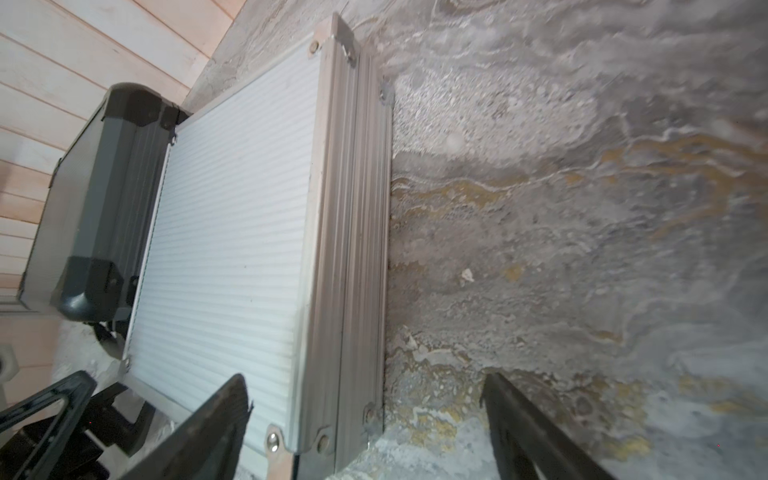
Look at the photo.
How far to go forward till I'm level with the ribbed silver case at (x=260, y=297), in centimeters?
5 cm
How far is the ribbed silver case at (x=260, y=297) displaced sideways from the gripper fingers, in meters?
left 0.06 m
